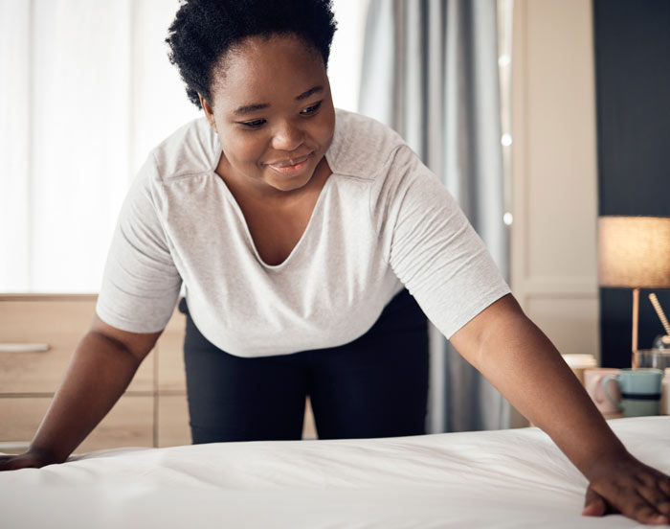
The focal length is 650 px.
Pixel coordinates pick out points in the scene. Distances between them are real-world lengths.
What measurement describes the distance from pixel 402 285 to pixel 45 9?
2.36 meters

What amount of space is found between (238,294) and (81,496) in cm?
45

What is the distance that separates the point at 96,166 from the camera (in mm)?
2811

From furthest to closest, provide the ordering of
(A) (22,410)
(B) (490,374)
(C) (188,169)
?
(A) (22,410)
(C) (188,169)
(B) (490,374)

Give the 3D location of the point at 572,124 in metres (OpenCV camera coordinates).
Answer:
(1.05, -0.62, 2.88)

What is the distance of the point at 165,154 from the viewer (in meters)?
1.07

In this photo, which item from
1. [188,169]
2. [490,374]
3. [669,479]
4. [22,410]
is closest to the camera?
[669,479]

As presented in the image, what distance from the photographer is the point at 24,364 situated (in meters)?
2.13

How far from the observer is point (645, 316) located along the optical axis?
2412mm

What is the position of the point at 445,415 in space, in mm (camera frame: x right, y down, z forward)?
(466, 636, 2756)

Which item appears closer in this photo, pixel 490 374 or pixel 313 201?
pixel 490 374

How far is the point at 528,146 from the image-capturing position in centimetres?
289

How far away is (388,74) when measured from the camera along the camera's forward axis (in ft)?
9.03

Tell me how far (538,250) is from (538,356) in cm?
216

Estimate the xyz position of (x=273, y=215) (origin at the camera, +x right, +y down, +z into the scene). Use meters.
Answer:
(-0.10, -0.08, 1.09)

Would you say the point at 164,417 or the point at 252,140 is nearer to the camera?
the point at 252,140

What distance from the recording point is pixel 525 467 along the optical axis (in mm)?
801

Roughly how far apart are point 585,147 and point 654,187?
20.9 inches

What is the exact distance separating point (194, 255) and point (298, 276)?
170 millimetres

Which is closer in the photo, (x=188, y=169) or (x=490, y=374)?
(x=490, y=374)

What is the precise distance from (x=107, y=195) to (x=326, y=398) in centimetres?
192

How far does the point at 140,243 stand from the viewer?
3.40 feet

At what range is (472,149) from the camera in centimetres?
286
